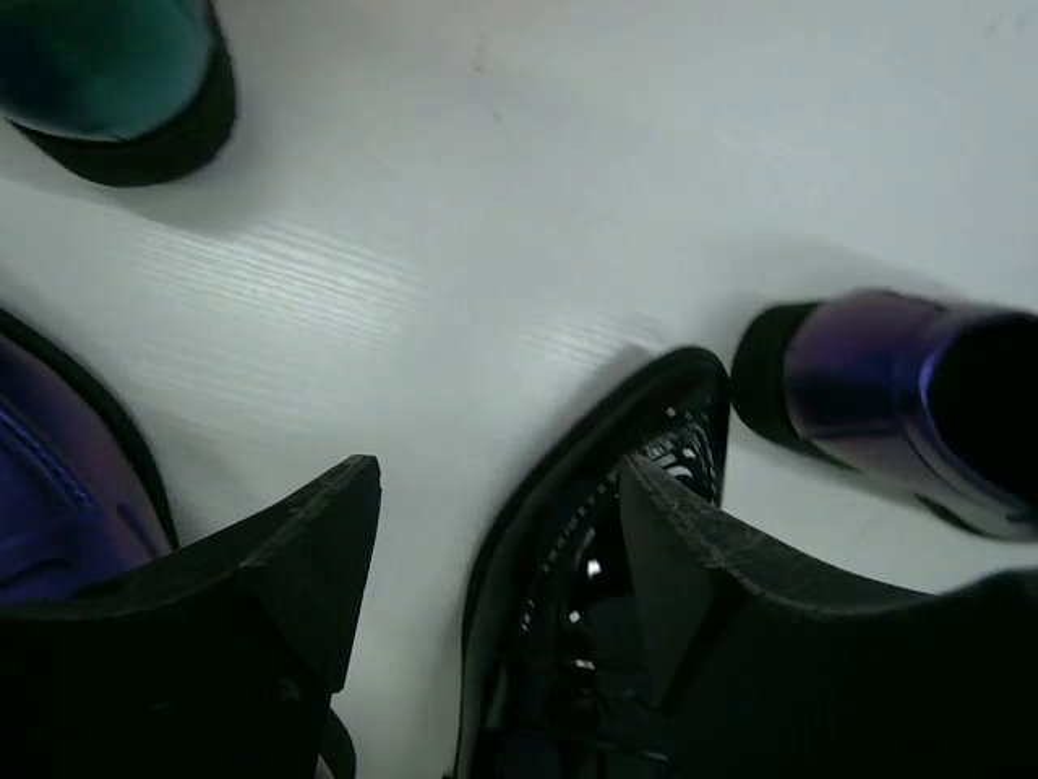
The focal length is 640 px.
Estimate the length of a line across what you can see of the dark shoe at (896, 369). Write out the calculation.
Actual size ~ 7.5 cm
Endpoints: (881, 475), (907, 297)
Size in the image = sqrt((907 - 881)**2 + (475 - 297)**2) = 180 px
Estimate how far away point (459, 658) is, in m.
0.295
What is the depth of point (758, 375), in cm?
29.9
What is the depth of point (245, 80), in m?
0.263
